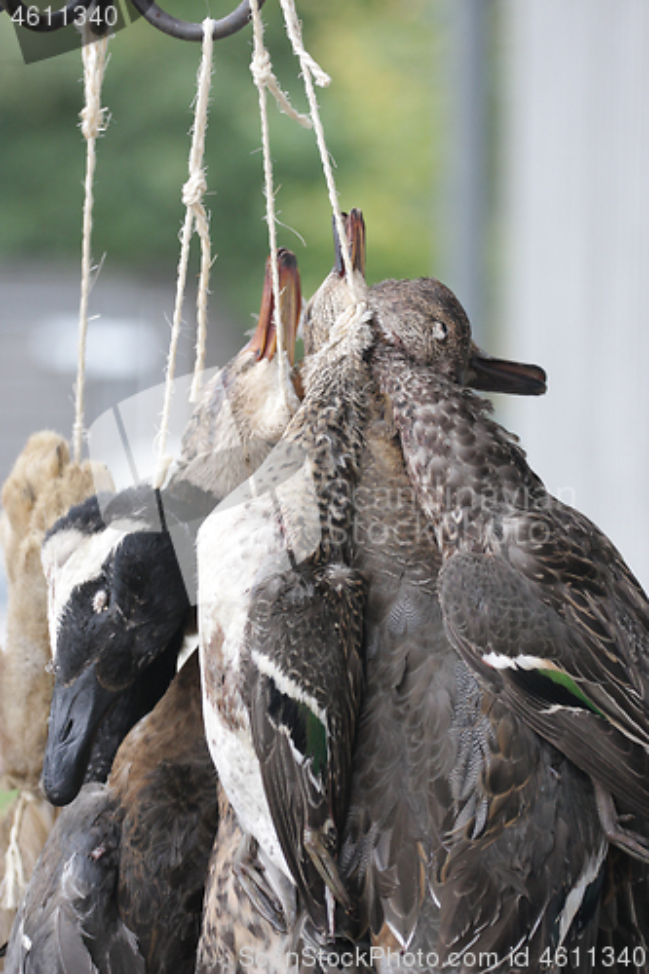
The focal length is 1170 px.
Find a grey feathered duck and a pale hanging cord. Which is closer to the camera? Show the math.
Grey feathered duck: pixel (275, 614), depth ~ 44.7 cm
Pale hanging cord: pixel (205, 252), depth ~ 54.3 cm
Depths: 44.7 < 54.3
Closer: grey feathered duck
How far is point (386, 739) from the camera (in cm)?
46.1
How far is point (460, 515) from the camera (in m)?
0.466
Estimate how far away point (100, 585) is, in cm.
50.8
